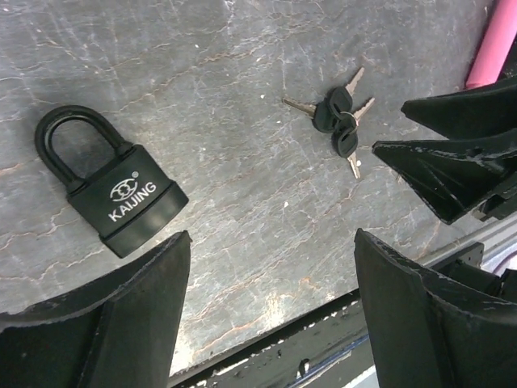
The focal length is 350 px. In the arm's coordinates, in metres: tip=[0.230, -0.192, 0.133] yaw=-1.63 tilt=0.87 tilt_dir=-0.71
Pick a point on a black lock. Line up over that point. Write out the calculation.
Black lock: pixel (128, 200)
Going straight down, the gripper lands at: (184, 196)
Error right in the picture ≈ -0.035 m
Error up in the picture ≈ 0.002 m
Picture right, in the arm's axes = (cos(yaw), sin(yaw)) = (cos(-1.63), sin(-1.63)) = (-0.059, -0.998)
Picture up, in the arm's axes = (-sin(yaw), cos(yaw)) = (0.998, -0.059)
Move = error right × picture right + error up × picture up = -0.035 × (-0.059, -0.998) + 0.002 × (0.998, -0.059) = (0.004, 0.035) m
New position = tip + move = (0.230, -0.192) + (0.004, 0.035) = (0.234, -0.157) m
Distance to move = √(0.004² + 0.035²) = 0.035 m
Lined up before moving (within 0.02 m)? 0.035 ≥ 0.02, so no
